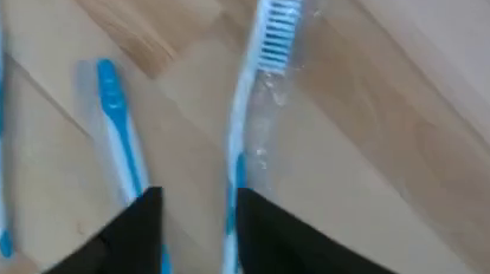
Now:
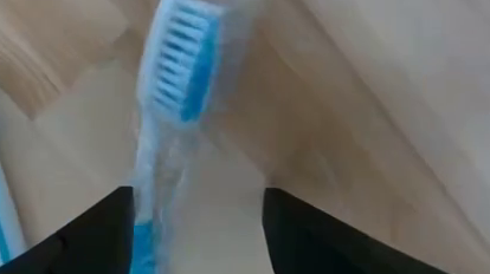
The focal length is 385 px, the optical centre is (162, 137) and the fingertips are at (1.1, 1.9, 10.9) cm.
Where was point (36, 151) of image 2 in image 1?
[156, 103]
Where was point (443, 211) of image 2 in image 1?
[456, 128]
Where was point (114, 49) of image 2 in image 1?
[213, 28]
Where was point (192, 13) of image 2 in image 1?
out of view
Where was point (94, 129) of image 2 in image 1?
[197, 85]
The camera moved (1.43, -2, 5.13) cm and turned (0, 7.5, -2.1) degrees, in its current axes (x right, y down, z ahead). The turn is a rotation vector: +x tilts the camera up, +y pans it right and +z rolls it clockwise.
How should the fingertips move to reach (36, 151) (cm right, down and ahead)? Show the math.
Same point in image 1: (156, 103)
Lens distortion: small
Without the rotation = (156, 103) rotated by (0, -7.5, 2.1) degrees = (106, 102)
Shift in x = 106 − 36 = 70 px
Pixels from centre = 106 − 162 = -56 px
Depth = (focal length × move right − pixels from centre × move ahead) / shift = (385 × 1.43 − (-56) × 5.13) / 70 = (550.55 − (-287.28)) / 70 = 837.83 / 70 = 12.0 cm
Right of the camera = (x − centre x) × depth / focal length = (36 − 162) × 12.0 / 385 = -3.9 cm
Down from the camera = (y − centre y) × depth / focal length = (151 − 137) × 12.0 / 385 = 0.4 cm
From the fingertips = (right, down, depth) − fingertips = (-3.9, 0.4, 12.0) − (1.1, 1.9, 10.9) = (-5.0, -1.5, 1.1) cm
Between the fingers? no
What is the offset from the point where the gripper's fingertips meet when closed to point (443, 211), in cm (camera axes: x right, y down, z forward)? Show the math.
Same point in image 1: (456, 128)
Lens distortion: small
Without the rotation = (456, 128) rotated by (0, -7.5, 2.1) degrees = (383, 138)
Shift in y = 138 − 211 = -73 px
Pixels from centre = 138 − 137 = 1 px
Depth = (focal length × move down − pixels from centre × move ahead) / shift = (385 × (-2) − 1 × 5.13) / (-73) = (-770 − 5.13) / (-73) = -775.13 / (-73) = 10.6 cm
Right of the camera = (x − centre x) × depth / focal length = (443 − 162) × 10.6 / 385 = 7.7 cm
Down from the camera = (y − centre y) × depth / focal length = (211 − 137) × 10.6 / 385 = 2.0 cm
From the fingertips = (right, down, depth) − fingertips = (7.7, 2.0, 10.6) − (1.1, 1.9, 10.9) = (6.6, 0.1, -0.3) cm
Between the fingers? no
